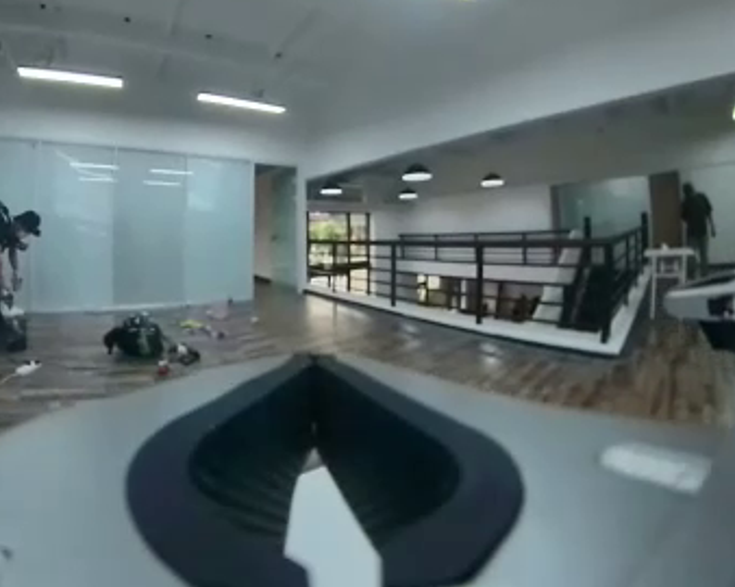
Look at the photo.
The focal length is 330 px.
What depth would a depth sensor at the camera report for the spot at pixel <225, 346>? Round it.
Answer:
2.9 meters
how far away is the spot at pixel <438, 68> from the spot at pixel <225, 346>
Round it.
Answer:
3.6 meters
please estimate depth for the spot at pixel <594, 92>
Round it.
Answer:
2.2 meters
